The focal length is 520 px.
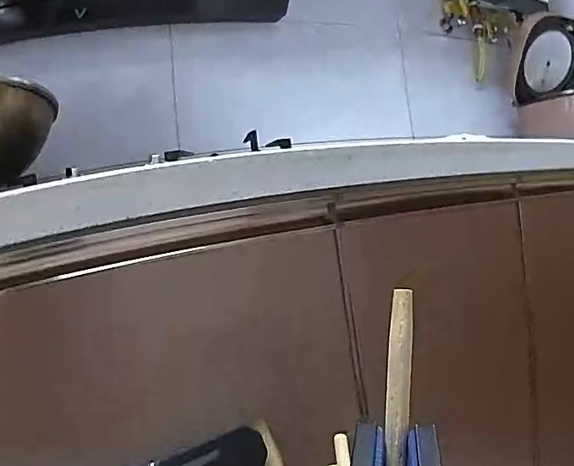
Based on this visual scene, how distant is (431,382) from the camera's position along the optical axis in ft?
1.98

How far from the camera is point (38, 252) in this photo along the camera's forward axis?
42.9cm

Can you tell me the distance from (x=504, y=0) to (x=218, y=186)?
120.5 centimetres

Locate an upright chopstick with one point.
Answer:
(400, 371)

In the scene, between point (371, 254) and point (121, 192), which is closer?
point (121, 192)

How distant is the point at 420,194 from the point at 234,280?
0.24 meters

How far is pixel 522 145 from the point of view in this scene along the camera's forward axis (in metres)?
0.67

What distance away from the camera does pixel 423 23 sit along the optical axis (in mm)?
1323

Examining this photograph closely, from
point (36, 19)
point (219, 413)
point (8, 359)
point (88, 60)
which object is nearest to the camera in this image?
point (8, 359)

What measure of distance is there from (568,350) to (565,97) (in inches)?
29.98

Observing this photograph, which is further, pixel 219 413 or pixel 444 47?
pixel 444 47

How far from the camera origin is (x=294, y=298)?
0.53m

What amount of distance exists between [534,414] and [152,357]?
1.857 ft

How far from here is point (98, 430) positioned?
44.3cm

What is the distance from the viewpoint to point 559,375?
712 millimetres

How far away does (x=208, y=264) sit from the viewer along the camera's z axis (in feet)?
1.63

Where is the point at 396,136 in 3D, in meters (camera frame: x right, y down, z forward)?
(0.266, -0.245, 1.276)

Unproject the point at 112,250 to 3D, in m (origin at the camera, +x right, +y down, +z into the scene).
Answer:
(-0.160, 0.012, 0.458)
